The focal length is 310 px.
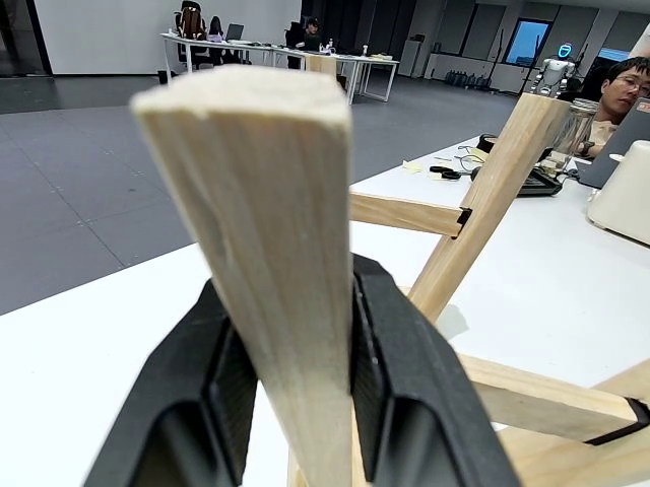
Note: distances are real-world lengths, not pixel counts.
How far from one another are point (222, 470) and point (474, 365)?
10.6 cm

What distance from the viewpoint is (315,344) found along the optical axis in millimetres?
65

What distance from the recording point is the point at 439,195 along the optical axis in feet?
2.132

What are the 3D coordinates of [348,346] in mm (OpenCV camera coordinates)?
(7, 21, 69)

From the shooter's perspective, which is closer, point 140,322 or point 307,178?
point 307,178

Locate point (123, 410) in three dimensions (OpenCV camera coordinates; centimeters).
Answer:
(-3.5, 2.8, 5.5)

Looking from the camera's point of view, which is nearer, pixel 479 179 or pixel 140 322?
pixel 479 179

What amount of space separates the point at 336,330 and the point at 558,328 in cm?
41.0

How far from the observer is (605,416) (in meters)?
0.121

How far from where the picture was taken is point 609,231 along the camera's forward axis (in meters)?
0.598

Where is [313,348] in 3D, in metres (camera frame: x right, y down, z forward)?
(-0.001, 0.021, 0.066)

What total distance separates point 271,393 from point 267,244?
4.4 cm

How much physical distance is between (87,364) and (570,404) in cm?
32.4

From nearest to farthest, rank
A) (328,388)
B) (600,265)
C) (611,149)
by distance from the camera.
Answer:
(328,388), (600,265), (611,149)

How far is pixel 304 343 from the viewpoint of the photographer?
6.5 cm

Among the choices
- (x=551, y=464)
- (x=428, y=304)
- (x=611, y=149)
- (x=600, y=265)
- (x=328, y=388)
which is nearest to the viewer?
(x=328, y=388)

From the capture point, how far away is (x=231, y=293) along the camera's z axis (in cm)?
6.0

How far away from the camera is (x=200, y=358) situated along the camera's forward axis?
0.060m

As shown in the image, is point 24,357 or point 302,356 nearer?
point 302,356

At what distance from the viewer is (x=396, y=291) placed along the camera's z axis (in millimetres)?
70

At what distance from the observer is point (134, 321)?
11.77 inches

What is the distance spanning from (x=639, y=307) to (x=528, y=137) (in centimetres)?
42.5

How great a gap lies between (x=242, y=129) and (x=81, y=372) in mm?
298
